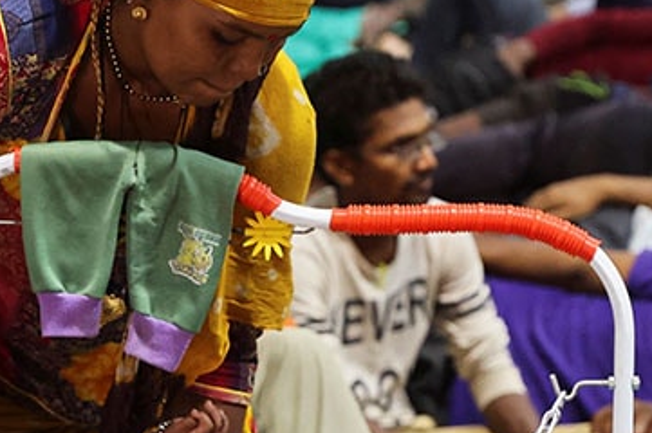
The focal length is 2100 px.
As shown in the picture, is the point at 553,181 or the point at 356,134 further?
the point at 553,181

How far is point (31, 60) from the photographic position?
7.16 ft

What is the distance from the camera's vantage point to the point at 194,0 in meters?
2.11

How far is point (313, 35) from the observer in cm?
772

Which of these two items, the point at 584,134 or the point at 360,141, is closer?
the point at 360,141

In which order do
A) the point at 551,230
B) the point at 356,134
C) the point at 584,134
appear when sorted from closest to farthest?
the point at 551,230 < the point at 356,134 < the point at 584,134

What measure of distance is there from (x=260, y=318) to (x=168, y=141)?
0.23 m

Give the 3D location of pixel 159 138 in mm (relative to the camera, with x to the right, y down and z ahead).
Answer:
(-180, -85, 2265)

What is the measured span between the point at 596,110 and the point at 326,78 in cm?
164

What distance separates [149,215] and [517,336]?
7.48ft

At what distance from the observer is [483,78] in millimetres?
5947

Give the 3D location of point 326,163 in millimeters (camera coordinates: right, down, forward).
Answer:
(0, -99, 3880)

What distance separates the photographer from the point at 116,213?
2171 mm

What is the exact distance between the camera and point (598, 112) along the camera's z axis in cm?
539

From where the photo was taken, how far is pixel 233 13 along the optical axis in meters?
2.10

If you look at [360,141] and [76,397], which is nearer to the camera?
[76,397]

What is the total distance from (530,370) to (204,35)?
236 centimetres

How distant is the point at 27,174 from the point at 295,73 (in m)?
0.40

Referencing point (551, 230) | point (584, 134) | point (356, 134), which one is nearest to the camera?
point (551, 230)

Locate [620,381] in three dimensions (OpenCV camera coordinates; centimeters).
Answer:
(29, 16, 208)

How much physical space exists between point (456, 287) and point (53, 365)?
1.61 metres

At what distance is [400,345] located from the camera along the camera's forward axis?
13.1 feet

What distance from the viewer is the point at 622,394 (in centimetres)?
208
